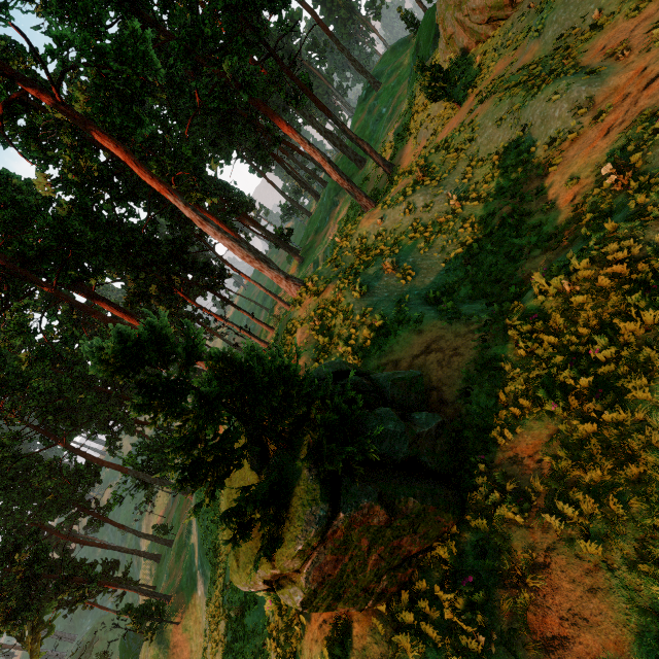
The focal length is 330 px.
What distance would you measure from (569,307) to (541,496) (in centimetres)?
381

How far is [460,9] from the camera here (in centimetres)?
1920

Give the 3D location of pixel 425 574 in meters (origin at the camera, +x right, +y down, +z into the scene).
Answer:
(1.65, 4.20, 5.65)

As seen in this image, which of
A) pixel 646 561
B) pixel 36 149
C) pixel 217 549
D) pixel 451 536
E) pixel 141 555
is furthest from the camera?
pixel 141 555

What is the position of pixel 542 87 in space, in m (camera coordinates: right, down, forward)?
(7.82, -8.92, 12.12)

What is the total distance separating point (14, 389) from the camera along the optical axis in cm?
3725

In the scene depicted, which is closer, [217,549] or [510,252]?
[510,252]

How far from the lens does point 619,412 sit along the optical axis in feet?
17.3

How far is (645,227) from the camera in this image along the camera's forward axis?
643 cm

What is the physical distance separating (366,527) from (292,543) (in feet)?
3.71

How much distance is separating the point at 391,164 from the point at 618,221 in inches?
858

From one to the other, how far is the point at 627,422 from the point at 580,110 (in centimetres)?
1127

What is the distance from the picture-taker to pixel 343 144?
42.1 meters

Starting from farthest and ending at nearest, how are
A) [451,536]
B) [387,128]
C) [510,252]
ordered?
[387,128]
[510,252]
[451,536]

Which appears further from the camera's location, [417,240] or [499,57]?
[499,57]

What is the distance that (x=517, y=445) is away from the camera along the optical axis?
6.26 meters

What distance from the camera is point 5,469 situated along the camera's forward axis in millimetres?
44375

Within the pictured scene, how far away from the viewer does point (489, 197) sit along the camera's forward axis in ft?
44.5

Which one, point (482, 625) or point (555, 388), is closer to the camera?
point (482, 625)

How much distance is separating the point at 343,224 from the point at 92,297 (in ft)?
78.7

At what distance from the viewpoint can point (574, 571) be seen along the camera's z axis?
15.1 ft

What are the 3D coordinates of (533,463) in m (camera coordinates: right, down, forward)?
(3.62, 2.38, 5.84)

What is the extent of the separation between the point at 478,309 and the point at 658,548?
21.9 ft
